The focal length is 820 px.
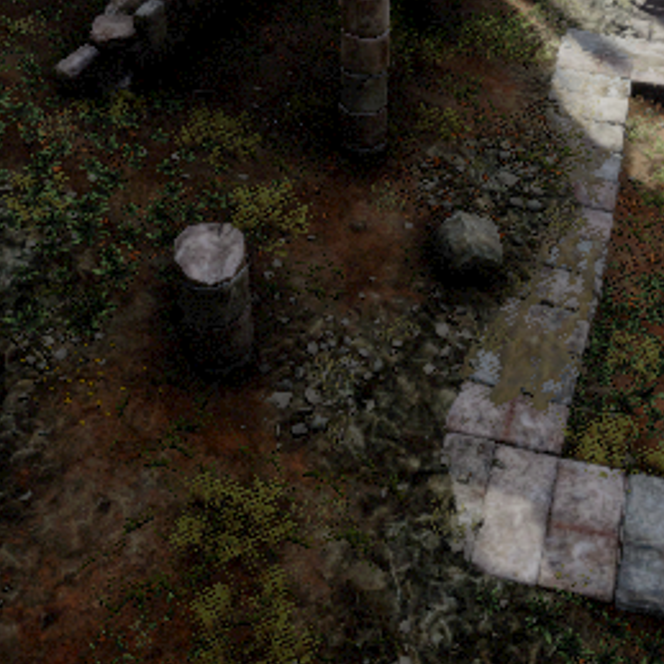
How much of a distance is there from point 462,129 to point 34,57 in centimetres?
525

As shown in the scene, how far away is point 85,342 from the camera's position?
8.22 meters

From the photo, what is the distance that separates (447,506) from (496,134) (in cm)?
557

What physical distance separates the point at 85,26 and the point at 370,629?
778cm

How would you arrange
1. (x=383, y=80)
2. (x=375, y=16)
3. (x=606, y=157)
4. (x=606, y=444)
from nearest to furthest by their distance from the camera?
(x=606, y=444), (x=375, y=16), (x=383, y=80), (x=606, y=157)

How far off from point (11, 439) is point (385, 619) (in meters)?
3.36

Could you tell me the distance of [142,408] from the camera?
26.0 feet

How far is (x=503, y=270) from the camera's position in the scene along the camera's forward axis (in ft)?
30.5

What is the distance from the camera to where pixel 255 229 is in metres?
9.14

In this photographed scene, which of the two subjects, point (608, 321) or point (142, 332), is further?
point (608, 321)

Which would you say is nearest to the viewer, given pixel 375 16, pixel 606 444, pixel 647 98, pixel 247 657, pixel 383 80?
pixel 247 657

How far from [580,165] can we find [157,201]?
217 inches

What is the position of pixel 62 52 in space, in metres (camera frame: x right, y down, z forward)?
(-3.07, -3.33, 10.05)

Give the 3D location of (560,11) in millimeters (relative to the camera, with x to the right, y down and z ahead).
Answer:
(4003, -5693, 13459)

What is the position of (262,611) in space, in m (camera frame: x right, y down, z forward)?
(-0.42, 2.00, 6.84)

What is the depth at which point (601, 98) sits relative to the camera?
11.7 metres

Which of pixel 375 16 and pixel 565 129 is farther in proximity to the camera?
pixel 565 129

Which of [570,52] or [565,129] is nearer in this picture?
[565,129]

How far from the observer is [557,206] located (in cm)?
1022

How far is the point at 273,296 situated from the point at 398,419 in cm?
184

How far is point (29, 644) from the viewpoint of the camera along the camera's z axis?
678cm

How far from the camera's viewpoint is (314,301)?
887 centimetres

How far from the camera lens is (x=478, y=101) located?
11297mm
